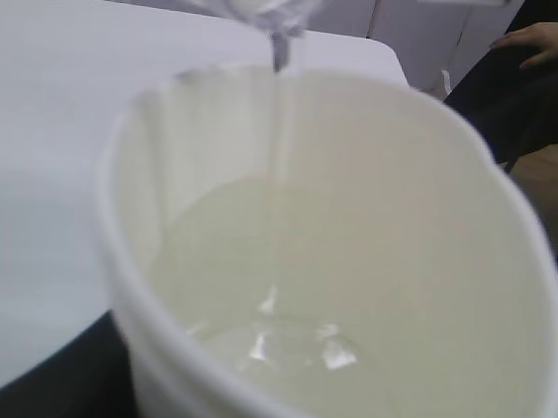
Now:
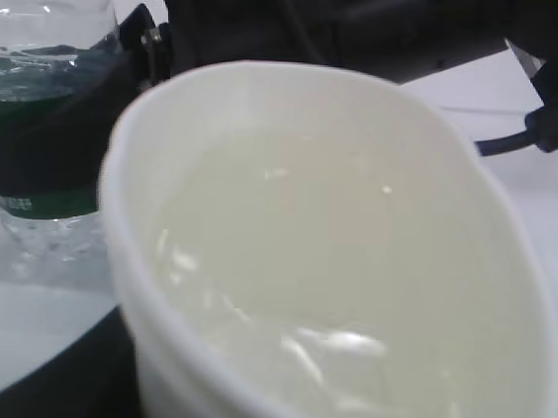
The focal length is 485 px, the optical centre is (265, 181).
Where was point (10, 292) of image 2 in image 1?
out of view
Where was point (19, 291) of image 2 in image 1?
out of view
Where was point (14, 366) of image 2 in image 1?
out of view
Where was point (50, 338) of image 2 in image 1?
out of view
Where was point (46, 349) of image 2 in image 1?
out of view
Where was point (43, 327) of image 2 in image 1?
out of view
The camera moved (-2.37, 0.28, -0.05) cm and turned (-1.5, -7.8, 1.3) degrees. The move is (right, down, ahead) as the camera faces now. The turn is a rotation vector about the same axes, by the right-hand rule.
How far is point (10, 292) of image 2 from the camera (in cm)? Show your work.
Same point in image 1: out of view, so can't triangulate
Estimated depth ≈ 22.6 cm
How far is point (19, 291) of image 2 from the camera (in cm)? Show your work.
Same point in image 1: out of view, so can't triangulate
Estimated depth ≈ 22.7 cm
